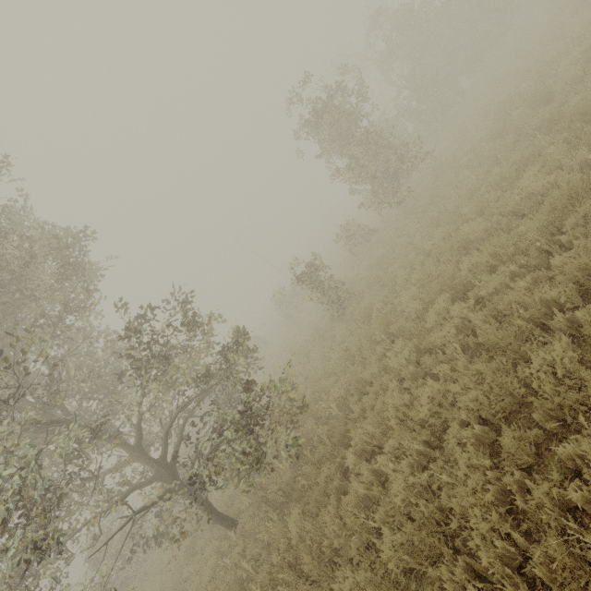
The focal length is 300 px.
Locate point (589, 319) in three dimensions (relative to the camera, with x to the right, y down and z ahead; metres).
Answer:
(3.59, 0.29, 3.61)

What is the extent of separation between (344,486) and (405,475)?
7.96ft

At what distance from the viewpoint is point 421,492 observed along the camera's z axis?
418 centimetres

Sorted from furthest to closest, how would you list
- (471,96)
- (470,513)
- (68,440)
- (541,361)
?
(471,96) > (68,440) > (541,361) > (470,513)

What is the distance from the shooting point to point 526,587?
2574 millimetres

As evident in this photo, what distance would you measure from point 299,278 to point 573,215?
842cm

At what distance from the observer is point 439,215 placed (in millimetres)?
10305

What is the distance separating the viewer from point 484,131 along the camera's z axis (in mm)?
10578

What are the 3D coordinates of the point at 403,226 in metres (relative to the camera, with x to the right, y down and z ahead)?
(4.64, -2.97, 12.75)

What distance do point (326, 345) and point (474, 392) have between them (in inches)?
312

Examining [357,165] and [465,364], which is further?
[357,165]

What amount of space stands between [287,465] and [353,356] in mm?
3984

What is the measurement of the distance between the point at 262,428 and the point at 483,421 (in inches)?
169

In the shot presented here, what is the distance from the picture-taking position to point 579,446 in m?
2.75

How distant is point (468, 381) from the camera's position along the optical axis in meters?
4.71

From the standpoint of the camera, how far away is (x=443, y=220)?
8.79m

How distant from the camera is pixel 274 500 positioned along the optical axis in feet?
25.1

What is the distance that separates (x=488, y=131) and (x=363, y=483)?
39.4 ft

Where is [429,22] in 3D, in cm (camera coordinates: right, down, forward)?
(816, -1656, 1794)

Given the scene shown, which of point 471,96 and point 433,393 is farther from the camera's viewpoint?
point 471,96

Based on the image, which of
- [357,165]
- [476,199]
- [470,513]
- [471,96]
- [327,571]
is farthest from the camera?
[471,96]
